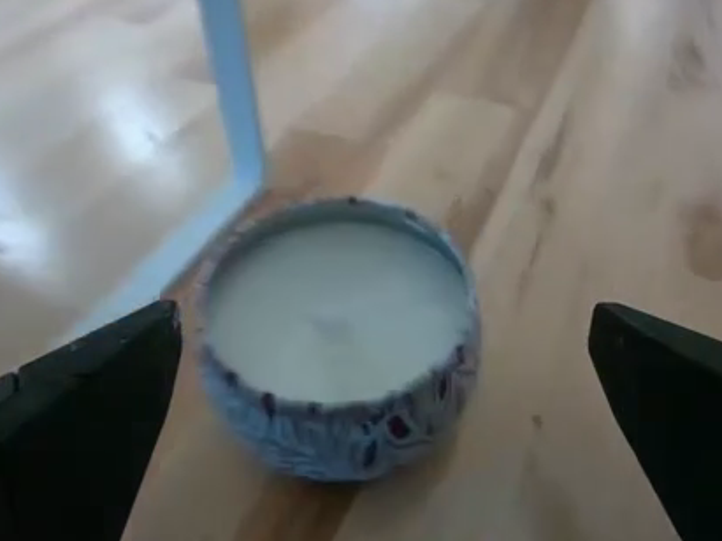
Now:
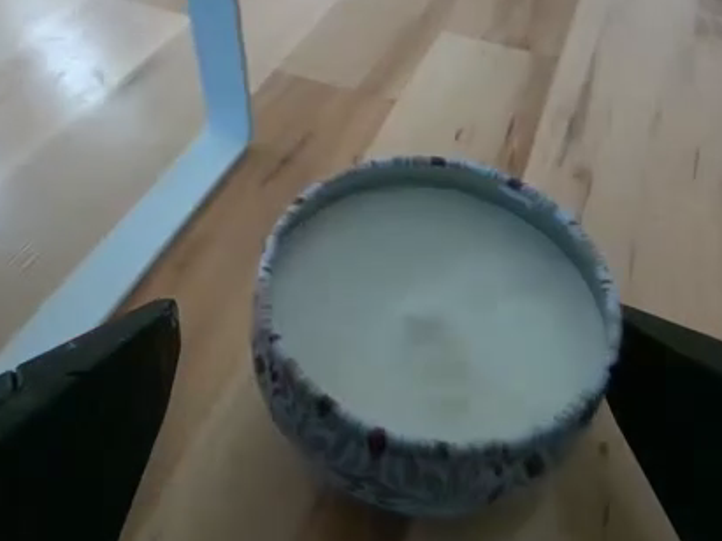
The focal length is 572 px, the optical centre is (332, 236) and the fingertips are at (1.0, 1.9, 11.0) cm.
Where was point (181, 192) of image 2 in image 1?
[206, 224]
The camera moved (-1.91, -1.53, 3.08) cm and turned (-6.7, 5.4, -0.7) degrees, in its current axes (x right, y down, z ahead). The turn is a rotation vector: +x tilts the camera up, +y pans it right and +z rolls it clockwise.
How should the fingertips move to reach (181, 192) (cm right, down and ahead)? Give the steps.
Match in image 1: (206, 224)
Lens distortion: small
With the camera's turn undone = (206, 224) rotated by (6.7, -5.4, 0.7) degrees = (147, 153)
Disparity in y = 153 - 192 = -39 px
Pixels from centre = 153 - 236 = -83 px
Depth = (focal length * move down - pixels from centre * move ahead) / disparity = (572 * (-1.53) - (-83) * 3.08) / (-39) = (-875.16 - (-255.64)) / (-39) = -619.52 / (-39) = 15.9 cm
Right of the camera = (x - centre x) * depth / focal length = (181 - 332) * 15.9 / 572 = -4.2 cm
Down from the camera = (y - centre y) * depth / focal length = (192 - 236) * 15.9 / 572 = -1.2 cm
From the fingertips = (right, down, depth) - fingertips = (-4.2, -1.2, 15.9) - (1.0, 1.9, 11.0) = (-5.2, -3.1, 4.9) cm
Would closing now pinch that exact spot? no
